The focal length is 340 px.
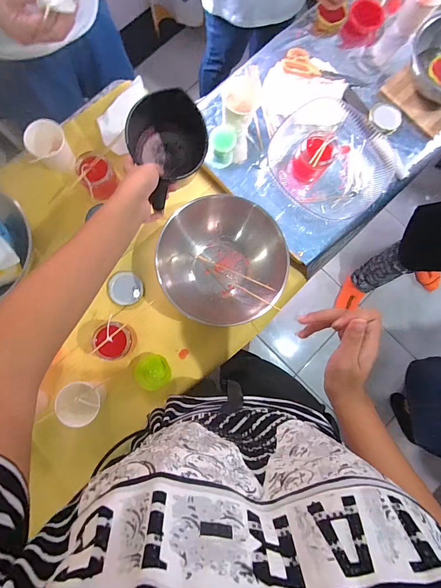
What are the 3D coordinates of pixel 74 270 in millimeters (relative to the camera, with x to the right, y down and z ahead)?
(-153, -25, 350)

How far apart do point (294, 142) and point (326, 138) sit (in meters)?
0.093

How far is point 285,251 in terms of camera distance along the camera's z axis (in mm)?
624

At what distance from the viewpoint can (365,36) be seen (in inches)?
28.99

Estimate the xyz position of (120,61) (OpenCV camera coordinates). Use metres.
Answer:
(-0.256, -0.597, 0.843)

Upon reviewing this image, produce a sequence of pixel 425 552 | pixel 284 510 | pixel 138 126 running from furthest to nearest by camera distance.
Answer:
pixel 138 126 → pixel 284 510 → pixel 425 552

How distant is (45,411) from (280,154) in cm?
67.8

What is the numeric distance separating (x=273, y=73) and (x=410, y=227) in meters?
0.686

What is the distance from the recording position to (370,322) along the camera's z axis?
0.357 m

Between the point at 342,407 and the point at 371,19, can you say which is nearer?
the point at 342,407

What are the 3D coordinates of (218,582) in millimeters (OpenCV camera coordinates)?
(-1, 147, 175)

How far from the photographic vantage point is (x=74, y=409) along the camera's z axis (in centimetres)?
57.4

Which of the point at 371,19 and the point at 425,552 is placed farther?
the point at 371,19

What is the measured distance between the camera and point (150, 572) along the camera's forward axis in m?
0.169

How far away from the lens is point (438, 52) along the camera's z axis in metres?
0.708

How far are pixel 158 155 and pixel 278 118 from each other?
0.937 ft

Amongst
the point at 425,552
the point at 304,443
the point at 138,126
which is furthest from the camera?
the point at 138,126

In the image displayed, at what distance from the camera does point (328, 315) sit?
1.251 feet

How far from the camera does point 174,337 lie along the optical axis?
26.92 inches

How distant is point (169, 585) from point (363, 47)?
0.960 metres

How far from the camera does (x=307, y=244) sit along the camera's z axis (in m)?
0.686

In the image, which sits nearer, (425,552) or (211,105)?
(425,552)

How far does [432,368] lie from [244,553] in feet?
3.528
